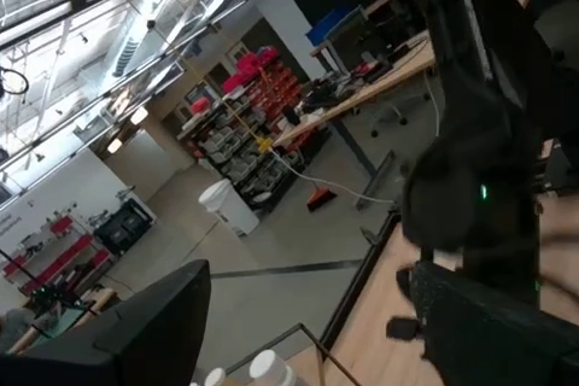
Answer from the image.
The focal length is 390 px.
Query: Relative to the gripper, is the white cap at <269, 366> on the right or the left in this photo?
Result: left
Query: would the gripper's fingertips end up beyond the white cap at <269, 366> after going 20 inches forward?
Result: yes
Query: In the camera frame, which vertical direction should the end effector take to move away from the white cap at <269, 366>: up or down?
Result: up
